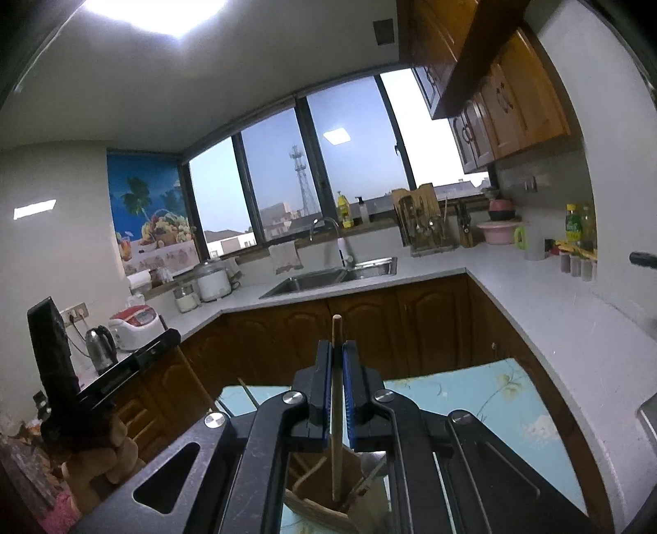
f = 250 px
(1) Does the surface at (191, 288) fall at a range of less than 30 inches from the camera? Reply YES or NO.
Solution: NO
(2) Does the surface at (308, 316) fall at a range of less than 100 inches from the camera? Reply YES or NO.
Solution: YES
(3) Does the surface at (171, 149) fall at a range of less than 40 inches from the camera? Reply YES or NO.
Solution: NO
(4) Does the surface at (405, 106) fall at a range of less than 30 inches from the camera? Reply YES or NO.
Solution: NO
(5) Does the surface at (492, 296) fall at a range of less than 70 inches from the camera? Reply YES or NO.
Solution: YES
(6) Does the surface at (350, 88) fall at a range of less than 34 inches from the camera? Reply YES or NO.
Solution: NO
